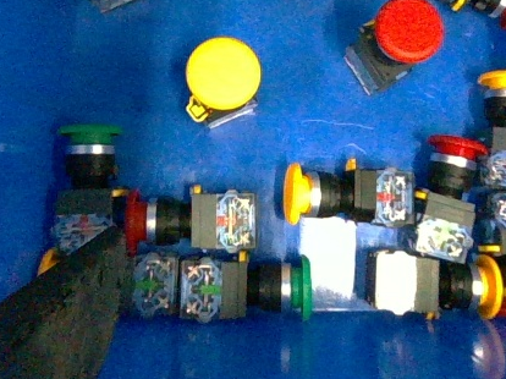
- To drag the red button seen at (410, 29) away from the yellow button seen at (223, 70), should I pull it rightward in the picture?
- Yes.
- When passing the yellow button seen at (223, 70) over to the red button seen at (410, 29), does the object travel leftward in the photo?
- No.
